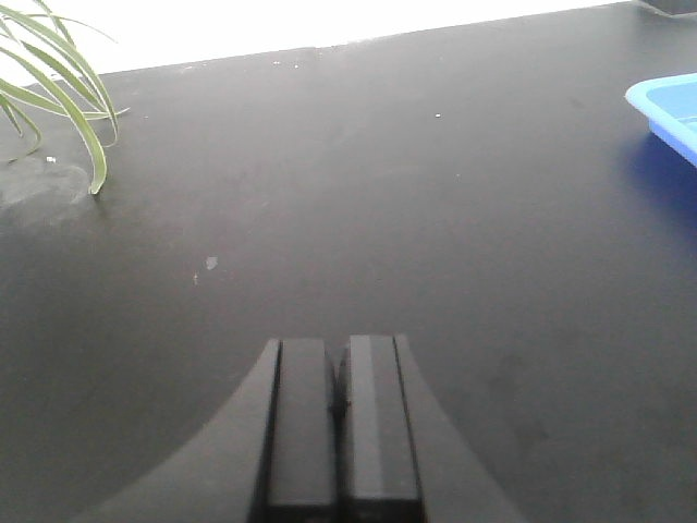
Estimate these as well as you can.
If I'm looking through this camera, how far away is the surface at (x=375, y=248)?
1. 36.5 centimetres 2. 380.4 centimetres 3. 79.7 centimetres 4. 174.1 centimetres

1. 36.5 centimetres

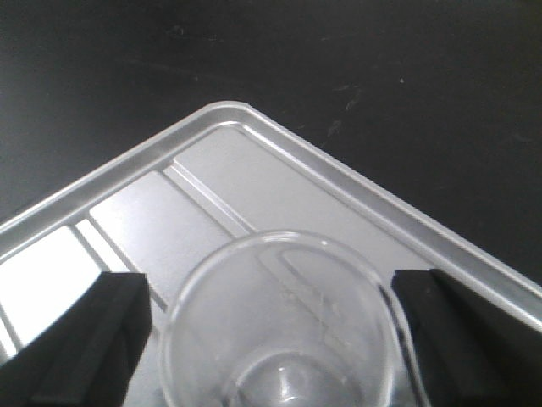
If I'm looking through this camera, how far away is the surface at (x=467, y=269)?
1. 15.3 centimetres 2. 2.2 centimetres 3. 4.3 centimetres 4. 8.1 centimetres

1. 15.3 centimetres

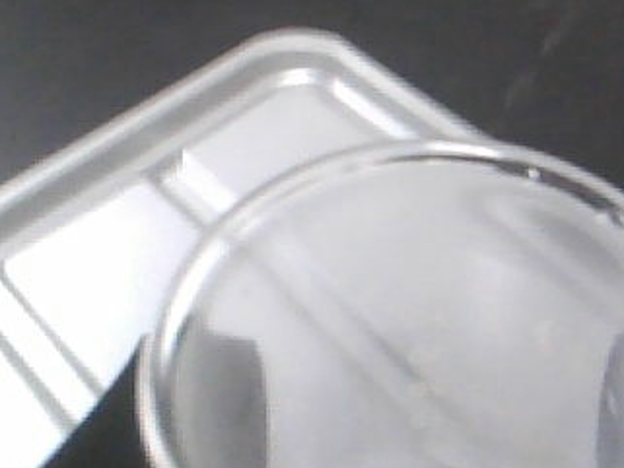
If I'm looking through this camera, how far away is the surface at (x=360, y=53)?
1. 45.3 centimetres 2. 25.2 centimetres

2. 25.2 centimetres

